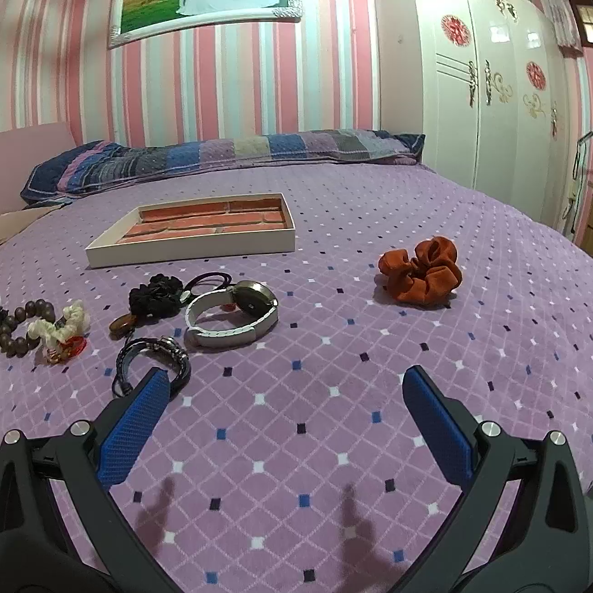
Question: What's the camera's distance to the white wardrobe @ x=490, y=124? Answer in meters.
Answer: About 1.118m.

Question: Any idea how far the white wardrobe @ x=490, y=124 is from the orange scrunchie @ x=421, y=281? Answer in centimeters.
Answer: About 170.2cm.

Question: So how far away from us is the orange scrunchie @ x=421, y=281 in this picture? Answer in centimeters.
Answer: About 25.9cm.

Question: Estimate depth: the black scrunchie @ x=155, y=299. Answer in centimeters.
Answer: About 26.3cm.

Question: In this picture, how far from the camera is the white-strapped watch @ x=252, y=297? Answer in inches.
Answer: About 9.5in.

